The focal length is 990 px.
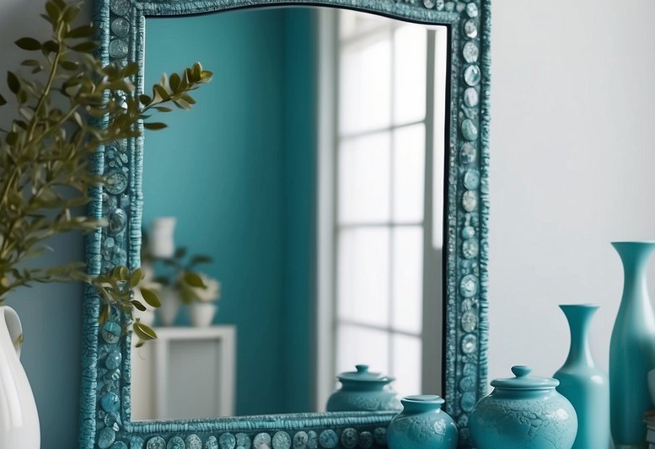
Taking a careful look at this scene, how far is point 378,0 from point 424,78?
19 centimetres

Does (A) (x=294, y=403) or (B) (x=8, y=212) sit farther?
(A) (x=294, y=403)

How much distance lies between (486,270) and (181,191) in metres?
0.68

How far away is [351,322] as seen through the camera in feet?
6.75

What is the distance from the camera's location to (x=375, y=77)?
2.08 metres

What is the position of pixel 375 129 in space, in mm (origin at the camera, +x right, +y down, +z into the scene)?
(102, -202, 2085)

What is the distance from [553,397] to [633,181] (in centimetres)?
66

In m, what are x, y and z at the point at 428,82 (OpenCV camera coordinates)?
(0.22, -0.31, 2.12)

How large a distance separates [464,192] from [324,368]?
48cm

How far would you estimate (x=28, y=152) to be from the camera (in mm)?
1649

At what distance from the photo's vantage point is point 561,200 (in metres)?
2.28

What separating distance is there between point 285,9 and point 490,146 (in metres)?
0.55

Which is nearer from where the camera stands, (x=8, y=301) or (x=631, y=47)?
(x=8, y=301)

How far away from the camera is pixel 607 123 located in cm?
232

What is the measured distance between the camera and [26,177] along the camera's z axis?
1701 mm

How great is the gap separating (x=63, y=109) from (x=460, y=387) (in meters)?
1.01

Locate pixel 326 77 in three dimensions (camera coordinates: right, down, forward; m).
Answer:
(0.00, -0.31, 2.05)

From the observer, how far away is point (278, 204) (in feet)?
6.62

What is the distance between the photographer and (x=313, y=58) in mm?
2039

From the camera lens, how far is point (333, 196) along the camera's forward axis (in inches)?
80.9

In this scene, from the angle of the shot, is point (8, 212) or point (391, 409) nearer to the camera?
point (8, 212)
